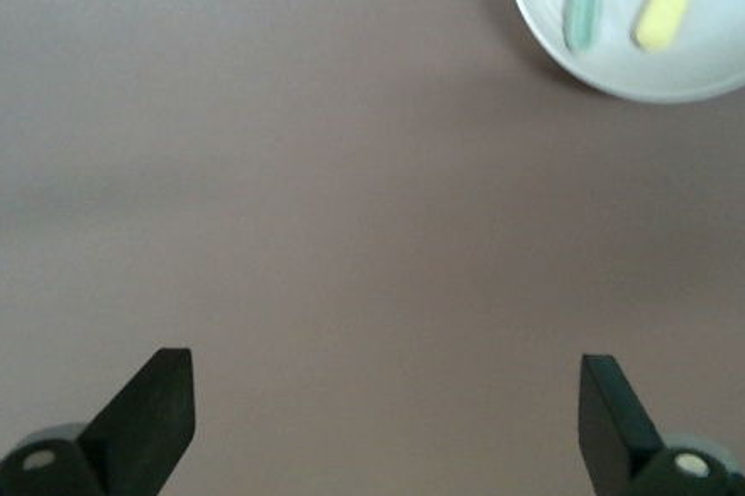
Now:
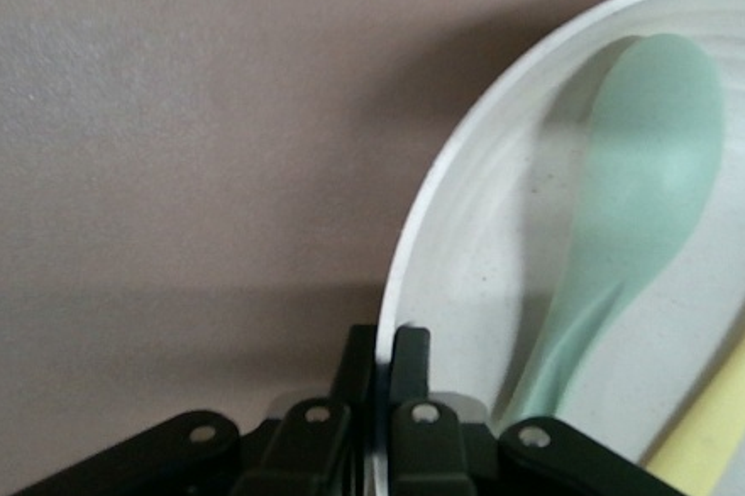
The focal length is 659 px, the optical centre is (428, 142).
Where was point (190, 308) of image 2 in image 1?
out of view
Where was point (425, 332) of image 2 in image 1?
on the gripper
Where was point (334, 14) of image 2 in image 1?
out of view
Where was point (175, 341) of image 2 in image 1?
out of view
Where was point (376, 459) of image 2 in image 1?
on the gripper
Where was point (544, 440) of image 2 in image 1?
on the gripper
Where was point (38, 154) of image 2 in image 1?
out of view
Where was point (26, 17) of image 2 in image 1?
out of view
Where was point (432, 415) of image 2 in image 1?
on the gripper
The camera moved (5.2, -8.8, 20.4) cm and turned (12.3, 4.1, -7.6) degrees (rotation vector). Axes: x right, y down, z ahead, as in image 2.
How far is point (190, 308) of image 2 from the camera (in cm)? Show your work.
In image 1: out of view, so can't triangulate
Depth: about 18.8 cm
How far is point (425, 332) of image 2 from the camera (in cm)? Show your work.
In image 1: it moves with the camera, so can't triangulate
Depth: about 15.7 cm
